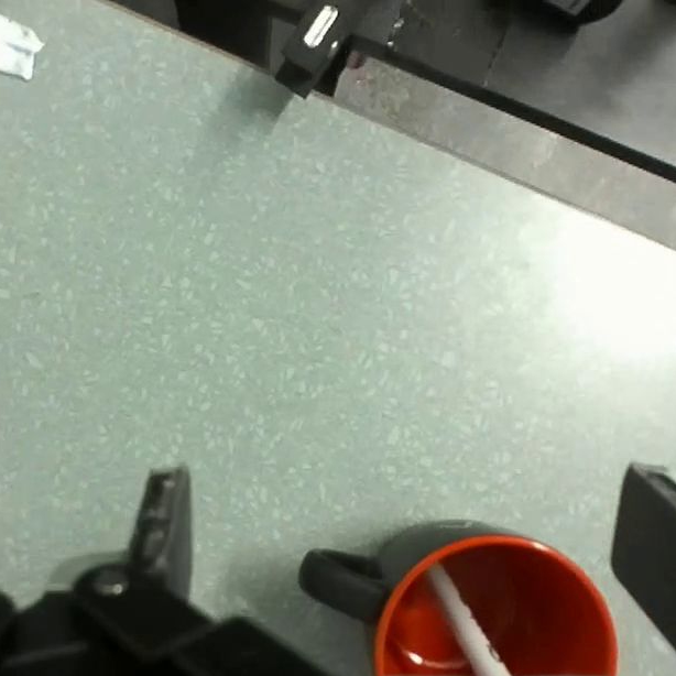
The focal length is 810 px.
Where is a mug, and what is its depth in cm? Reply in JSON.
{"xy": [532, 598], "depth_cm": 33.2}
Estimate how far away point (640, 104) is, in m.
0.367
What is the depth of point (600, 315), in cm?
37.5
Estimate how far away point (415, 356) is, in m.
0.380
